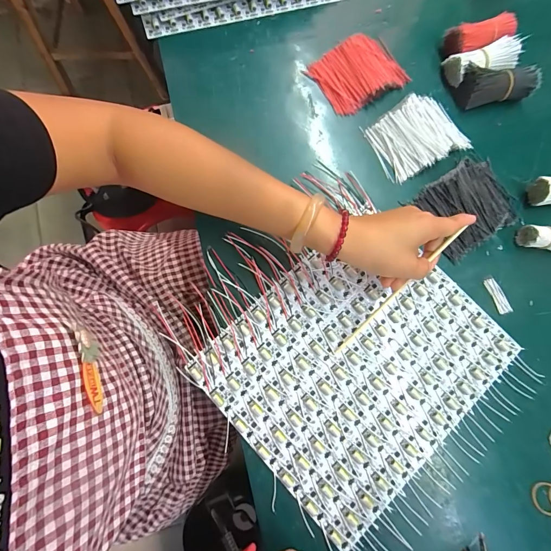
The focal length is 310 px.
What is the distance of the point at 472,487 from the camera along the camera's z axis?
0.326 metres

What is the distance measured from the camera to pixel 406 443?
0.332 meters

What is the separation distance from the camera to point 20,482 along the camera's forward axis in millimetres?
180

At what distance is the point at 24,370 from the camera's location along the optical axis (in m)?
0.195

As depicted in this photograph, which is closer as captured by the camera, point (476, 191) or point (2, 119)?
point (2, 119)

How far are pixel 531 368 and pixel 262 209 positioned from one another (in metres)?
0.348

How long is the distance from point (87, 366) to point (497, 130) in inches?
21.75

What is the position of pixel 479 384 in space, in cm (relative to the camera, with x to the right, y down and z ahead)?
(22.6, 12.1, 34.7)

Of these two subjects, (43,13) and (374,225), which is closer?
(374,225)

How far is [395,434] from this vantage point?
33.4 cm

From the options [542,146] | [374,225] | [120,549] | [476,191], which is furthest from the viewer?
[120,549]

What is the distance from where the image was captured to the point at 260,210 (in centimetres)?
29.8

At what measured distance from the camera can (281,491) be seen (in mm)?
319

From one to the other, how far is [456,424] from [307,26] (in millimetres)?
548

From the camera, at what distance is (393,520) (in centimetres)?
31.6

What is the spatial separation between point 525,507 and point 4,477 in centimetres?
45.5

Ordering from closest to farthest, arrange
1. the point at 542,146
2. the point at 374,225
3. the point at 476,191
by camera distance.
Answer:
the point at 374,225
the point at 476,191
the point at 542,146

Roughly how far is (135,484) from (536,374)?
0.432 metres

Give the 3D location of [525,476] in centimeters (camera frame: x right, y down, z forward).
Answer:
(26.4, 21.2, 33.1)

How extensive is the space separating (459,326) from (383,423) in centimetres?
14.1

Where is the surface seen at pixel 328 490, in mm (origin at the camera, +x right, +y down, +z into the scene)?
(54, 218, 317)

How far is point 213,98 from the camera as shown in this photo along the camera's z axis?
40.9cm

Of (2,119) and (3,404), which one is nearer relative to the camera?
(3,404)
